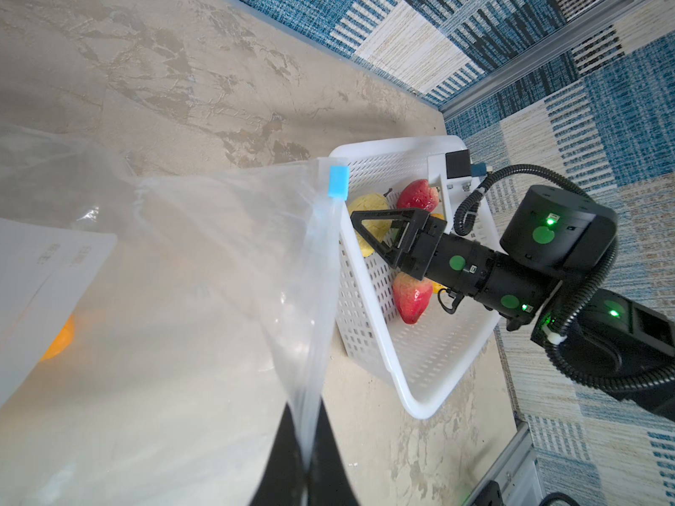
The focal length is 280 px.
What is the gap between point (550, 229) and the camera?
0.250m

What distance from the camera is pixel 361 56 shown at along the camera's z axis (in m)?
0.552

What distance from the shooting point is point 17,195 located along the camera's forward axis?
0.183 m

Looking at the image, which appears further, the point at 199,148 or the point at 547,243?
the point at 199,148

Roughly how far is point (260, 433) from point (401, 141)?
0.344m

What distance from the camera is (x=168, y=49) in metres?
0.284

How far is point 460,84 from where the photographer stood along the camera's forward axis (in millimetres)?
711

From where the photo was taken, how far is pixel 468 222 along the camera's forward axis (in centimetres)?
32.7

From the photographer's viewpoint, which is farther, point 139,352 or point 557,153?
point 557,153

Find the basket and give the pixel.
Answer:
(359, 315)

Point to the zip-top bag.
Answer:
(202, 285)

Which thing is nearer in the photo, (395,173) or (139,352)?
(139,352)

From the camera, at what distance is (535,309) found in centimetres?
29.4

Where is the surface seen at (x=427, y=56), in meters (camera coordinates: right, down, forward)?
(0.181, -0.380, 0.599)

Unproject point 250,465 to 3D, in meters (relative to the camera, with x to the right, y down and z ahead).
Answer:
(-0.084, 0.188, 0.267)

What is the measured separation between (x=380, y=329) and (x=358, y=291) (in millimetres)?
43

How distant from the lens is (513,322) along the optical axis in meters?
0.316

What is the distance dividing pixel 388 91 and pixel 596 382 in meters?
0.533

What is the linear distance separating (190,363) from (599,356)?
345mm
